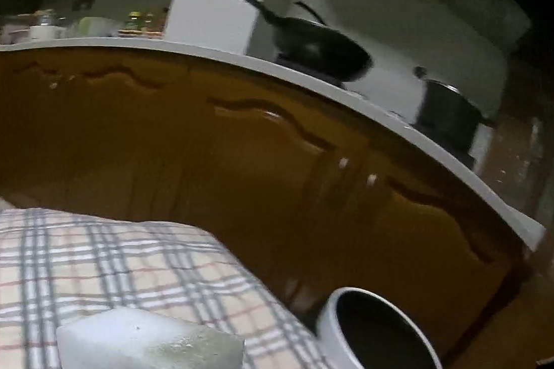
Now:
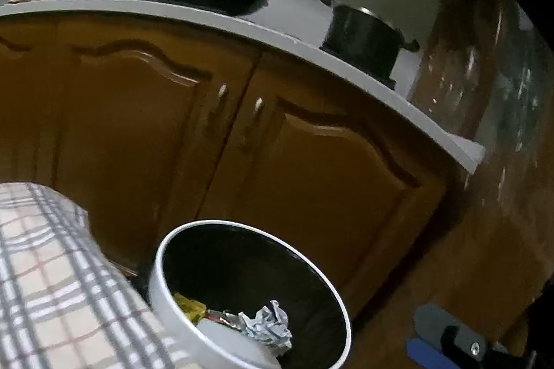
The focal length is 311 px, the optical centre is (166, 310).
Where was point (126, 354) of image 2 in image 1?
out of view
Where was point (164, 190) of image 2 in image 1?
[280, 245]
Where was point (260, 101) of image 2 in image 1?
[372, 177]
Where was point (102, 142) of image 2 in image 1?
[228, 192]
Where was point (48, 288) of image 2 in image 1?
[256, 331]
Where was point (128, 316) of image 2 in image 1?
[318, 360]
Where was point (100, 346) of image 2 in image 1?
out of view
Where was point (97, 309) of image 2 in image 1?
[297, 353]
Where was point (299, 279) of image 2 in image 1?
[407, 341]
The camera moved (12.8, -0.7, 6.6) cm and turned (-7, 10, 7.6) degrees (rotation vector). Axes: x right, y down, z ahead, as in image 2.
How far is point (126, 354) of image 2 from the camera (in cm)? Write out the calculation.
Same point in image 1: out of view, so can't triangulate
Depth ≈ 21.2 cm
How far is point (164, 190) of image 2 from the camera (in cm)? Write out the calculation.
Same point in image 1: (280, 245)
Lens distortion: too large to triangulate
Depth ≈ 64.7 cm
